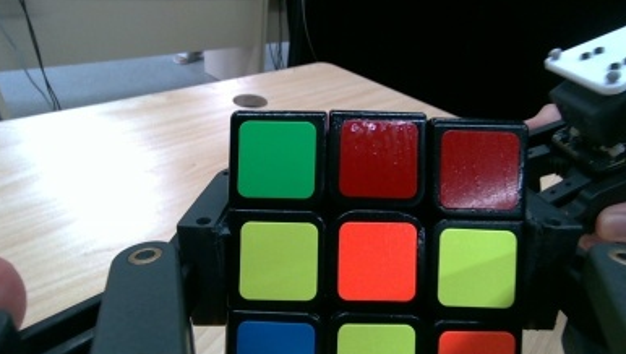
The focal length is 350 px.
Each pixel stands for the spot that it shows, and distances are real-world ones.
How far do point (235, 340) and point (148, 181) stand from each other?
11.46 inches

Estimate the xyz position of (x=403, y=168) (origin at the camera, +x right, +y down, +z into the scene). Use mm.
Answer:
(19, -2, 73)

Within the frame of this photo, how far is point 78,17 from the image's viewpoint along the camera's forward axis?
1290 mm

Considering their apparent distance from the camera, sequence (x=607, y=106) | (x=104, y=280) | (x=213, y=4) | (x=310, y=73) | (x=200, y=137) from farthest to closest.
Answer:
1. (x=213, y=4)
2. (x=310, y=73)
3. (x=200, y=137)
4. (x=104, y=280)
5. (x=607, y=106)

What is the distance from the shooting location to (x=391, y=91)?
620 mm

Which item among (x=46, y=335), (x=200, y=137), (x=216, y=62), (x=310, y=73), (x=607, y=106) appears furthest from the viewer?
(x=216, y=62)

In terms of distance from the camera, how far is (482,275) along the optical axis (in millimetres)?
71

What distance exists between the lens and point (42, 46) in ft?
4.113

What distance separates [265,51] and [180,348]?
206.7 cm

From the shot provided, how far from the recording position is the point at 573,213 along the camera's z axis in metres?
0.189

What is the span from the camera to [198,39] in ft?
5.500

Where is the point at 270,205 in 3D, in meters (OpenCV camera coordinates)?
(-0.009, 0.006, 0.076)

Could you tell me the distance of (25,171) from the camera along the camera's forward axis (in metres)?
0.320

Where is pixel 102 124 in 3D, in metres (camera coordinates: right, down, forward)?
(-0.240, -0.060, 0.405)

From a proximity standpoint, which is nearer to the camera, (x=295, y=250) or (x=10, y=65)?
(x=295, y=250)

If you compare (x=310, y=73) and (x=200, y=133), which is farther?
(x=310, y=73)

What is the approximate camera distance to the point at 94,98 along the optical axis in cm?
176.4

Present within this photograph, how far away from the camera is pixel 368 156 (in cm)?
7.4

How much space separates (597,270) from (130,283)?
8.5cm

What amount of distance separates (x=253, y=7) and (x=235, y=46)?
0.214 metres

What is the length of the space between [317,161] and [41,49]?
5.189 ft

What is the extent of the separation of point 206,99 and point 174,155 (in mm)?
148
